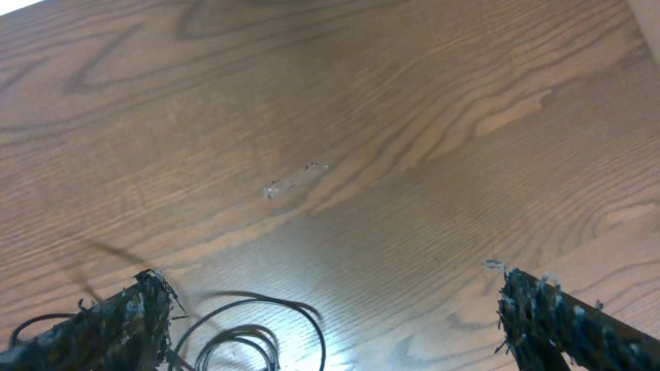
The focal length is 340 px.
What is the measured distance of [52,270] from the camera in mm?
366

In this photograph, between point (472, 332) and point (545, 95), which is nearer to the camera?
point (472, 332)

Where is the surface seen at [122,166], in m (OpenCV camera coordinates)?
(-0.233, -0.020, 0.379)

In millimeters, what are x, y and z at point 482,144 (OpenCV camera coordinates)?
(196, -49, 420)

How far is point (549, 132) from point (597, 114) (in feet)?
0.245

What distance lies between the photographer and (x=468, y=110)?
421 millimetres

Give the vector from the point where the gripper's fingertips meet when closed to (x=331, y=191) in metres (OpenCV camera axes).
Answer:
(0.006, -0.026, 0.305)

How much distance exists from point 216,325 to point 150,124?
243 millimetres

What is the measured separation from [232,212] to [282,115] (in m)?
0.128

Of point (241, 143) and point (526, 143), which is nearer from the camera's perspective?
point (241, 143)

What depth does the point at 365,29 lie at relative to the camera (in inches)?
16.33

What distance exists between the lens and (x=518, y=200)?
421 mm

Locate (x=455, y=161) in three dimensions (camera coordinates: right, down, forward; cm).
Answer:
(16.0, -2.8, 41.6)

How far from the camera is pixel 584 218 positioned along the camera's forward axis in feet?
1.402

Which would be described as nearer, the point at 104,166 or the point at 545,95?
the point at 104,166

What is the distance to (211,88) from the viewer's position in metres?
0.393

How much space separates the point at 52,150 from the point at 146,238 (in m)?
0.145

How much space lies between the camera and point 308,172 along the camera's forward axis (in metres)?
0.398

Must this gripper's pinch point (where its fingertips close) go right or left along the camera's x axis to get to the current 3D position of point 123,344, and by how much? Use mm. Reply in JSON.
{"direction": "left", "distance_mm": 49}

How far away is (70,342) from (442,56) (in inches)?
17.79

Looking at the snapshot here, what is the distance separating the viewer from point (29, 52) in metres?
0.377

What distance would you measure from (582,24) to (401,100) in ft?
0.899

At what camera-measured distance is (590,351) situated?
6.2cm

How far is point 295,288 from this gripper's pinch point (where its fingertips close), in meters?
0.309

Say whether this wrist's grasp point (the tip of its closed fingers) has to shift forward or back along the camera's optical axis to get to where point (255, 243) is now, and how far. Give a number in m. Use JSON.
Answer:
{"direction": "forward", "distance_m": 0.293}
